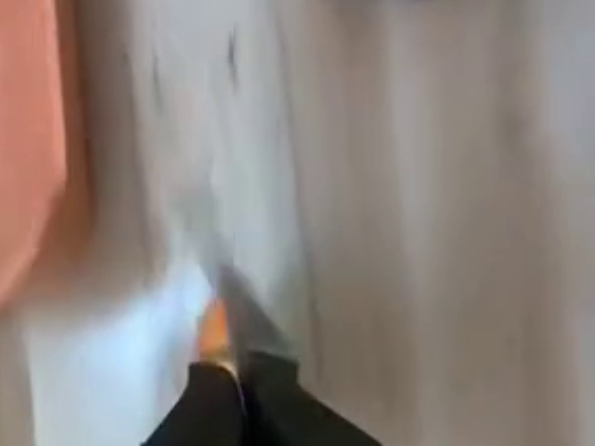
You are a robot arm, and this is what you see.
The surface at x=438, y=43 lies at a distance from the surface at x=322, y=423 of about 189 mm.
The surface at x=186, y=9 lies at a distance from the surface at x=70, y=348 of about 127 mm.
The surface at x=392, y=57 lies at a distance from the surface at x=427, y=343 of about 97 mm.
